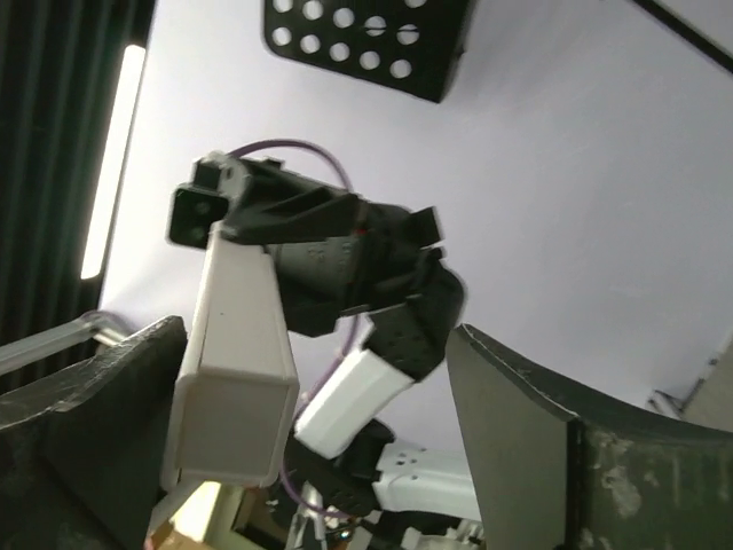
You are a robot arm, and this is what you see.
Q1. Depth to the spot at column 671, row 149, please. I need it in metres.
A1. 0.659

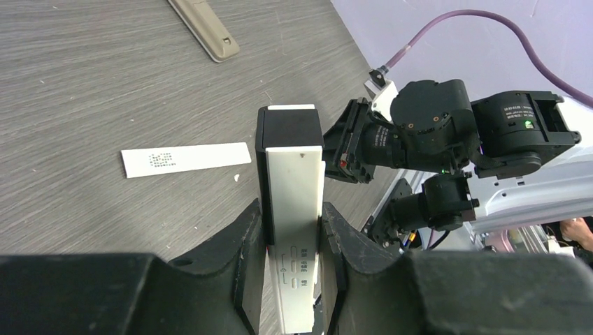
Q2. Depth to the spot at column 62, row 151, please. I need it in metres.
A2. 0.265

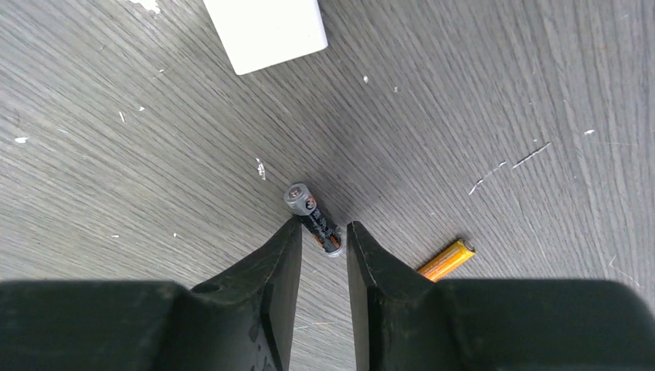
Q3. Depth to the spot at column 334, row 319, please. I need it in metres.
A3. 0.213

